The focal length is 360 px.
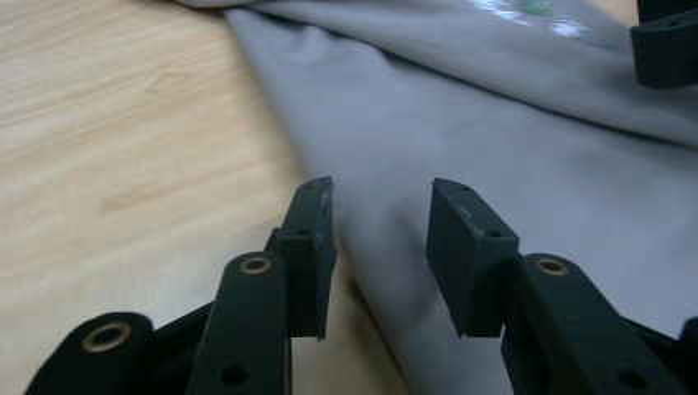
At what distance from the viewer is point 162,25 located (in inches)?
7.62

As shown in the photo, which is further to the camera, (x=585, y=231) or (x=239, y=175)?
(x=239, y=175)

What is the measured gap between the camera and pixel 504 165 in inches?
4.94

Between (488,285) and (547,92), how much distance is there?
114 mm

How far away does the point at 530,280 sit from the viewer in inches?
2.49

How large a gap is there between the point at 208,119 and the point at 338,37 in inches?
2.90

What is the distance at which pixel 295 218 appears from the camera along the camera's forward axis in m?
0.080

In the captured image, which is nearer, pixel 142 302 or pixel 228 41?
pixel 142 302

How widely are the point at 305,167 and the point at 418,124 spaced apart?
0.048 metres

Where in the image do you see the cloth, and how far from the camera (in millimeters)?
(509, 130), 138 millimeters

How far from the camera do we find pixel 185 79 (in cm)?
17.3

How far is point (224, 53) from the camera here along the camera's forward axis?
18.2 cm

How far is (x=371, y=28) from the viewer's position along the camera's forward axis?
0.546 feet

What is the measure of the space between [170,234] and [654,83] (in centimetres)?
18.1

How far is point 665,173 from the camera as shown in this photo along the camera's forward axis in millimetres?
127

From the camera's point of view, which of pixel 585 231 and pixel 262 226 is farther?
pixel 262 226

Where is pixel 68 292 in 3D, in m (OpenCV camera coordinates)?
(-0.096, 0.032, 0.121)

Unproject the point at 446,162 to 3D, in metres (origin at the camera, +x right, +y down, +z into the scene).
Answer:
(0.034, -0.013, 0.126)
